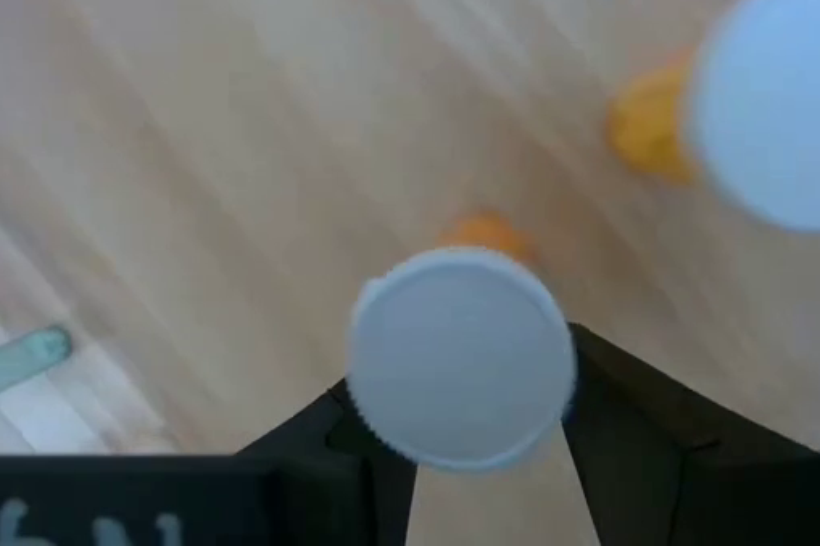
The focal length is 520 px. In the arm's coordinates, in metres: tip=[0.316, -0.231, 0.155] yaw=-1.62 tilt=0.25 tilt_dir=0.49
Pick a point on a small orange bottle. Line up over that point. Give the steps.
Small orange bottle: at (464, 358)
Going straight down, the gripper lands at: (492, 346)
Offset right in the image ≈ -0.002 m
Offset up in the image ≈ 0.015 m, after correcting for the viewing angle (in raw pixels, the point is below the landing spot)
Image right, in the arm's axes = (cos(yaw), sin(yaw)) = (cos(-1.62), sin(-1.62)) = (-0.049, -0.999)
Image up, in the arm's axes = (-sin(yaw), cos(yaw)) = (0.999, -0.049)
Move = offset right × image right + offset up × image up = -0.002 × (-0.049, -0.999) + 0.015 × (0.999, -0.049) = (0.015, 0.001) m
Goal = tip + move = (0.316, -0.231) + (0.015, 0.001) = (0.331, -0.230) m
Length of the move = √(0.015² + 0.001²) = 0.015 m
Lined up before the move (within 0.02 m)? 0.015 < 0.02, so yes
